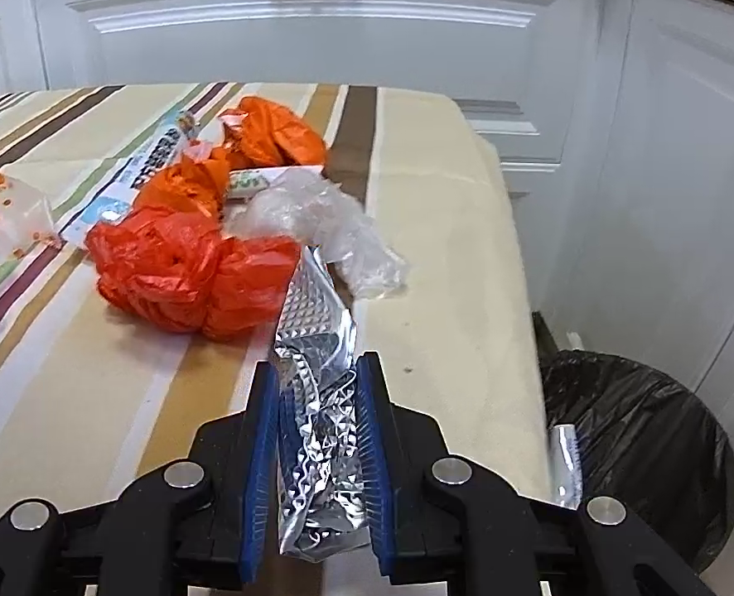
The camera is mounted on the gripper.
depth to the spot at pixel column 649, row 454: 48.3 cm.
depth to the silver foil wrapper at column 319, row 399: 11.8 cm.
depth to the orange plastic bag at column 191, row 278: 16.2 cm.
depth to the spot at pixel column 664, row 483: 46.5 cm.
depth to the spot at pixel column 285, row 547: 10.2 cm.
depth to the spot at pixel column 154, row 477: 7.6 cm.
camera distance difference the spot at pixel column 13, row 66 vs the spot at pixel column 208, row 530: 46.1 cm.
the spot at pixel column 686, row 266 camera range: 52.8 cm.
